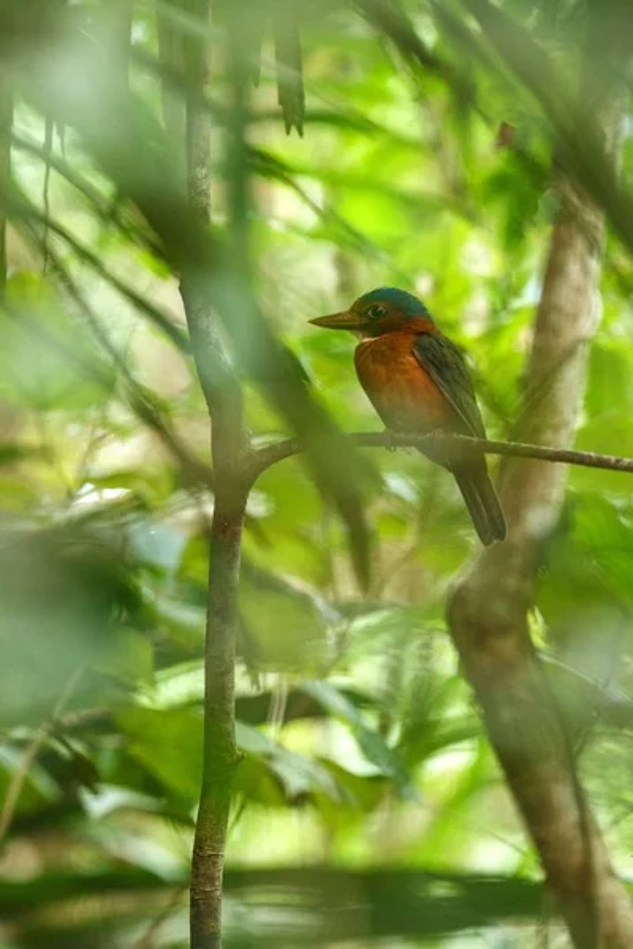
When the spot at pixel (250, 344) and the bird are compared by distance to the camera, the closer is the spot at pixel (250, 344).
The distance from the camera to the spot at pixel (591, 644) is 1.27 metres.
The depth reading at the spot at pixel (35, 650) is 1.03 metres.
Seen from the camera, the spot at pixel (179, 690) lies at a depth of 1.41 metres.
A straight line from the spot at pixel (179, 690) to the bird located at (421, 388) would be 0.39 metres long.
